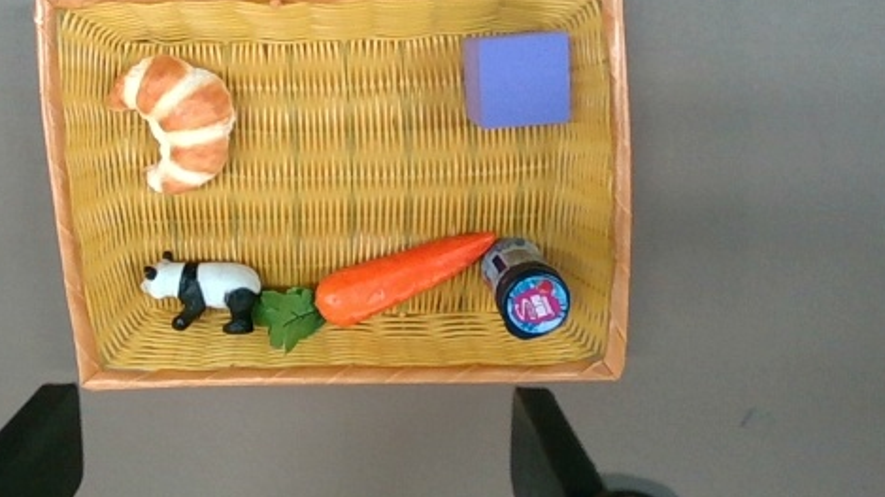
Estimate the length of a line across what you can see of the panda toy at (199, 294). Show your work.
Physical size ≈ 8.6 cm
Edges: (141, 285), (253, 304)
Size in pixels = √((253 - 141)² + (304 - 285)²) = 114 px
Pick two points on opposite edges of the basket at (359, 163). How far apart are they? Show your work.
Physical size ≈ 39.6 cm
Edges: (54, 192), (629, 177)
Size in pixels = √((629 - 54)² + (192 - 177)²) = 575 px
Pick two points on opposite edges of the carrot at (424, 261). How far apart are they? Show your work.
Physical size ≈ 14.1 cm
Edges: (319, 309), (489, 232)
Size in pixels = √((489 - 319)² + (309 - 232)²) = 187 px
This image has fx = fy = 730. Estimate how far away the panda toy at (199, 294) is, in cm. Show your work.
Distance = focal length × physical size / size in pixels = 730 × 8.6 / 114 = 55.1 cm
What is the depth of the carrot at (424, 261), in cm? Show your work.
Distance = focal length × physical size / size in pixels = 730 × 14.1 / 187 = 55.0 cm
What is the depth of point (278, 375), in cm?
52.5
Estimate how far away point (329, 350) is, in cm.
54.4
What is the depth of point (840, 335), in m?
0.589
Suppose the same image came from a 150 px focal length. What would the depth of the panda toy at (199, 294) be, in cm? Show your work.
Distance = focal length × physical size / size in pixels = 150 × 8.6 / 114 = 11.3 cm
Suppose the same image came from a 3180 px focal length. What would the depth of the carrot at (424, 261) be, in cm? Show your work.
Distance = focal length × physical size / size in pixels = 3180 × 14.1 / 187 = 239.8 cm
